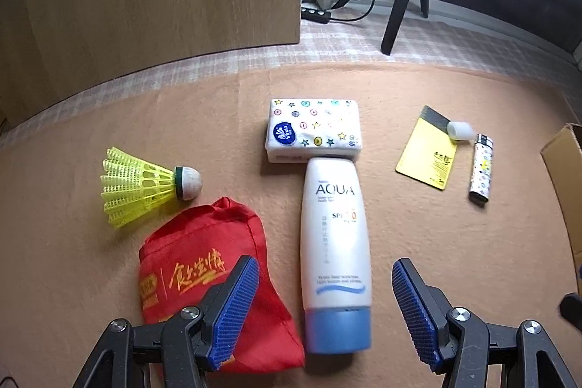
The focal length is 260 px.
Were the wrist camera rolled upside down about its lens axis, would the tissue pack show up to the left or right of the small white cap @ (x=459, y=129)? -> right
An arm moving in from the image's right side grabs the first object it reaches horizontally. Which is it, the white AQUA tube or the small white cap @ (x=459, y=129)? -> the small white cap
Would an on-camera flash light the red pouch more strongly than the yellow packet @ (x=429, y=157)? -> yes
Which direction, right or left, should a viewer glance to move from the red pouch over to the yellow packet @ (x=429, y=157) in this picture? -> right
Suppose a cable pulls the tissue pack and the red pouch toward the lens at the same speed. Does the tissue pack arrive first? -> no
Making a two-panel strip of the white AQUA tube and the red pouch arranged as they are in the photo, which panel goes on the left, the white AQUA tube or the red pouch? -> the red pouch
